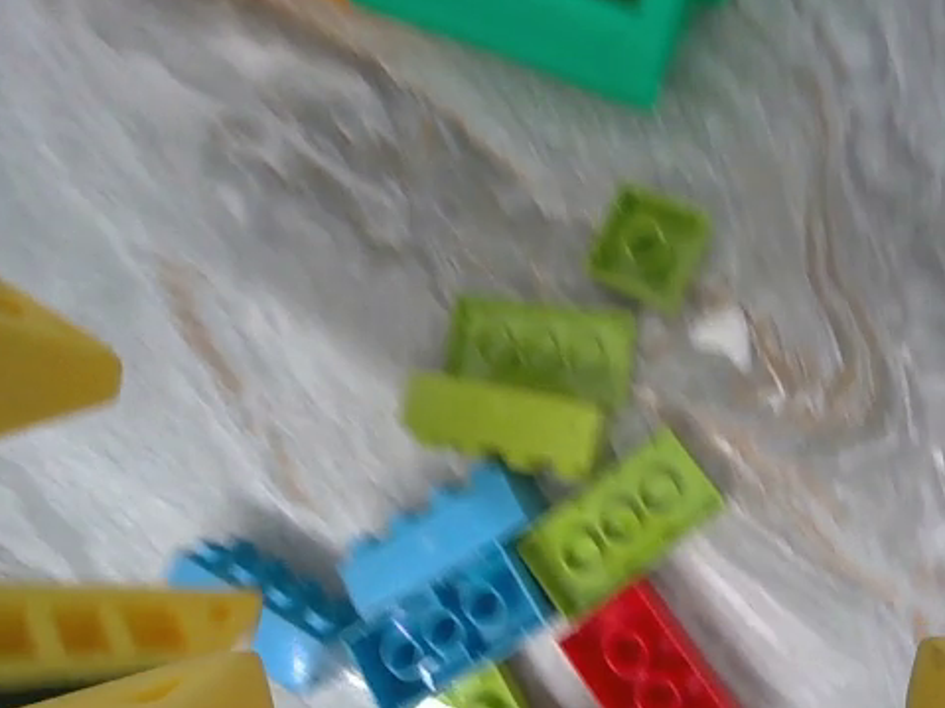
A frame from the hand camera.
In the image, is the blue brick located at (492, 507) down or up with respect to the red lego located at (632, 653)?
Answer: Up
As pictured, are the gripper fingers to the right or the left of the red lego located at (632, 653)?
Answer: Left
The blue brick located at (492, 507) right or left of gripper?
Answer: Left
